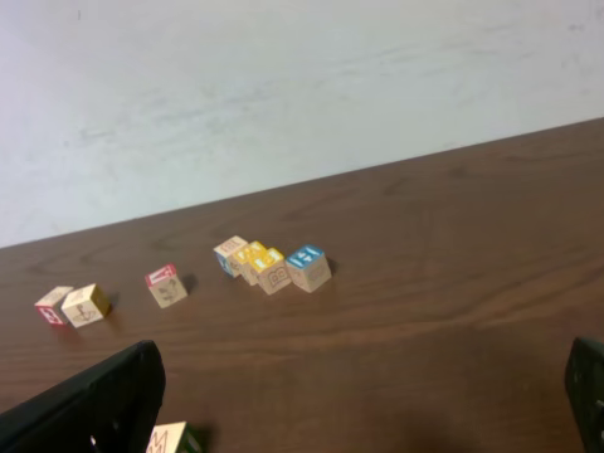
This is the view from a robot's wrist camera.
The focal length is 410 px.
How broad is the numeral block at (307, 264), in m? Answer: 0.041m.
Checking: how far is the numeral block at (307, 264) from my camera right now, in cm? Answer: 38.0cm.
